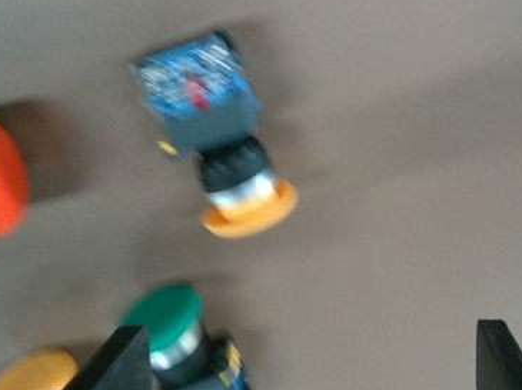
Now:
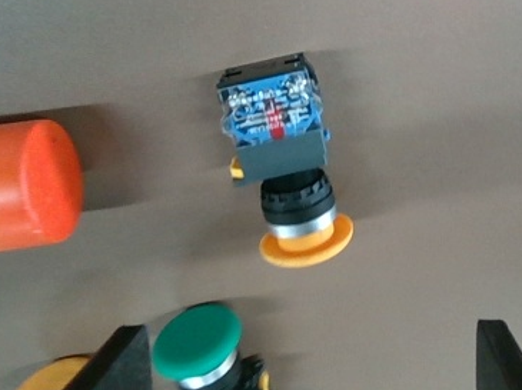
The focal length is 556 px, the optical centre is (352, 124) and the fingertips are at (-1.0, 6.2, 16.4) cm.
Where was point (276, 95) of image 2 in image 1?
[196, 67]
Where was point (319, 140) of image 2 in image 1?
[245, 108]
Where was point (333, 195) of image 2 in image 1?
[269, 159]
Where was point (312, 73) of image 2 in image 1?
[230, 42]
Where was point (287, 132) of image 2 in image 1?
[213, 104]
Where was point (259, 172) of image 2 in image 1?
[191, 145]
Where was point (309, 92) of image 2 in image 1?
[229, 62]
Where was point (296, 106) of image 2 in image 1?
[218, 77]
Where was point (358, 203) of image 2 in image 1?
[299, 168]
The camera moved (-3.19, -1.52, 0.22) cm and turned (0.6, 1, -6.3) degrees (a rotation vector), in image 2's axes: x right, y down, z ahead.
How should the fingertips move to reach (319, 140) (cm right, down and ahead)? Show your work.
In image 1: (245, 108)
Lens distortion: small
Without the rotation = (245, 108) rotated by (-0.6, -1, 6.3) degrees = (237, 102)
Shift in x = 237 - 319 = -82 px
Pixels from centre = 237 - 352 = -115 px
Depth = (focal length * move right - pixels from centre * move ahead) / shift = (556 * (-3.19) - (-115) * 0.22) / (-82) = (-1773.64 - (-25.3)) / (-82) = -1748.34 / (-82) = 21.3 cm
Right of the camera = (x - centre x) * depth / focal length = (319 - 352) * 21.3 / 556 = -1.3 cm
Down from the camera = (y - centre y) * depth / focal length = (140 - 124) * 21.3 / 556 = 0.6 cm
Offset = (right, down, depth) - fingertips = (-1.3, 0.6, 21.3) - (-1.0, 6.2, 16.4) = (-0.3, -5.6, 4.9) cm
Between the fingers? no
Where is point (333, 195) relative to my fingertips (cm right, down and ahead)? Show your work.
In image 1: (269, 159)
Lens distortion: small
Without the rotation = (269, 159) rotated by (-0.6, -1, 6.3) degrees = (255, 155)
Shift in x = 255 - 333 = -78 px
Pixels from centre = 255 - 352 = -97 px
Depth = (focal length * move right - pixels from centre * move ahead) / shift = (556 * (-3.19) - (-97) * 0.22) / (-78) = (-1773.64 - (-21.34)) / (-78) = -1752.3 / (-78) = 22.5 cm
Right of the camera = (x - centre x) * depth / focal length = (333 - 352) * 22.5 / 556 = -0.8 cm
Down from the camera = (y - centre y) * depth / focal length = (195 - 124) * 22.5 / 556 = 2.9 cm
Offset = (right, down, depth) - fingertips = (-0.8, 2.9, 22.5) - (-1.0, 6.2, 16.4) = (0.2, -3.3, 6.1) cm
Between the fingers? no
